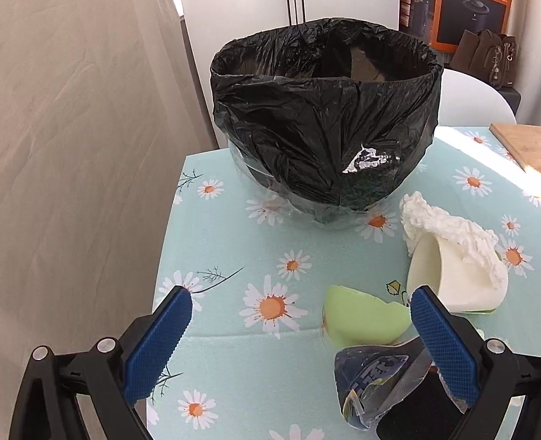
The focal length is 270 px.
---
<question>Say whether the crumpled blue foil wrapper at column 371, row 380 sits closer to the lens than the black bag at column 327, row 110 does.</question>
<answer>yes</answer>
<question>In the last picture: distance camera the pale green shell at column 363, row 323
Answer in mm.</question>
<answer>163</answer>
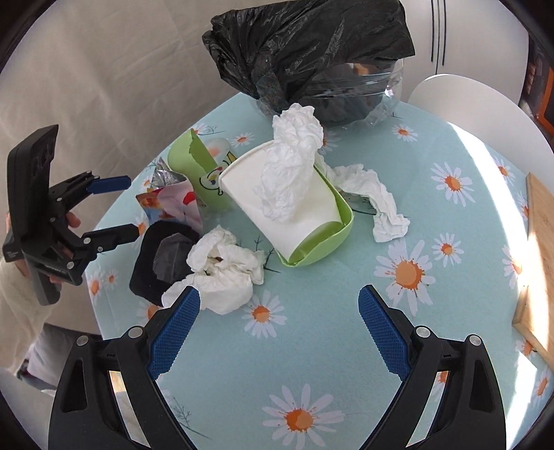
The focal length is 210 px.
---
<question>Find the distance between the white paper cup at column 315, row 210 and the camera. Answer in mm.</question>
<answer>146</answer>
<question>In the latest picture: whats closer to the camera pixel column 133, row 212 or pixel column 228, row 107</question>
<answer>pixel column 133, row 212</answer>
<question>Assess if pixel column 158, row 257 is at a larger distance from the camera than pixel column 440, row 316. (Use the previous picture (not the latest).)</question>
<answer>yes</answer>
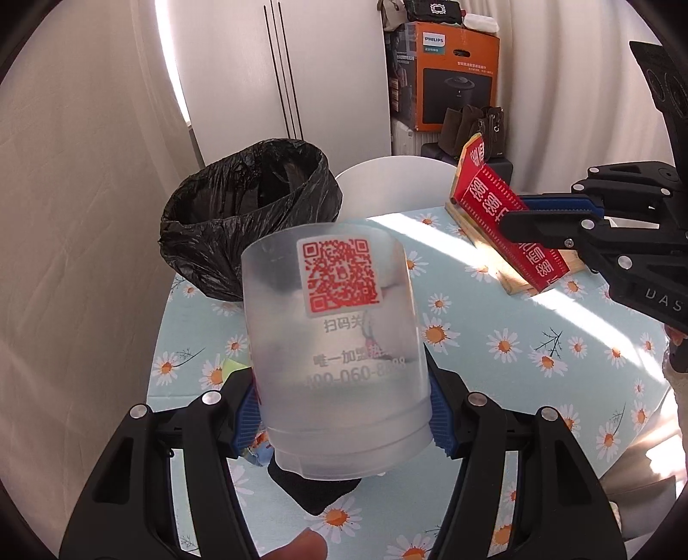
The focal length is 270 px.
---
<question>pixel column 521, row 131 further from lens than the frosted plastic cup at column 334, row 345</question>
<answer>yes</answer>
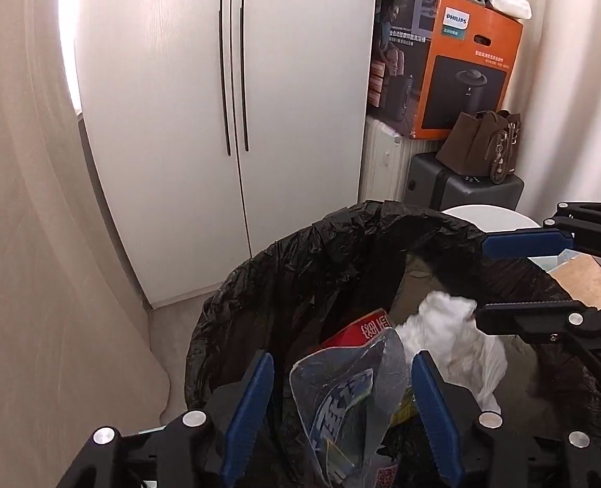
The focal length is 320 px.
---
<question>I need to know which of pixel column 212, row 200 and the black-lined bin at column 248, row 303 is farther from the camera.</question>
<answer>pixel column 212, row 200</answer>
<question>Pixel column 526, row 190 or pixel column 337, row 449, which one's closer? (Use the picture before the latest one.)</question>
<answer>pixel column 337, row 449</answer>
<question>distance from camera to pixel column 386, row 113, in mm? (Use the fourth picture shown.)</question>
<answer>1080</answer>
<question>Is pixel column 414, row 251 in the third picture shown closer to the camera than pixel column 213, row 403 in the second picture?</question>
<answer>no</answer>
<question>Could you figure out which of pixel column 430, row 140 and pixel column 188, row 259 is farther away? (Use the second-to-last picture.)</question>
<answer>pixel column 430, row 140</answer>
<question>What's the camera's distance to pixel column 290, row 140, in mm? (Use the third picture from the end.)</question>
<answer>149</answer>
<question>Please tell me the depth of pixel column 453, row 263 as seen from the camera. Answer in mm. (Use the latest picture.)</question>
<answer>230</answer>
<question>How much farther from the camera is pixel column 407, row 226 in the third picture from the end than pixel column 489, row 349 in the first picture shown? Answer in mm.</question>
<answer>114</answer>
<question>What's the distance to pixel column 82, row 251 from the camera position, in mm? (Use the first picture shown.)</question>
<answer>410</answer>
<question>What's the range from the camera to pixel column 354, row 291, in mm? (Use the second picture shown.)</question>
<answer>164</answer>
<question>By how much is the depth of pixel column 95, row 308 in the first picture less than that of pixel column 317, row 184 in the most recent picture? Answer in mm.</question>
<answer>861</answer>
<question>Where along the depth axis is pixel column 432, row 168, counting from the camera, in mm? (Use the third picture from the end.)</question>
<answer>199</answer>
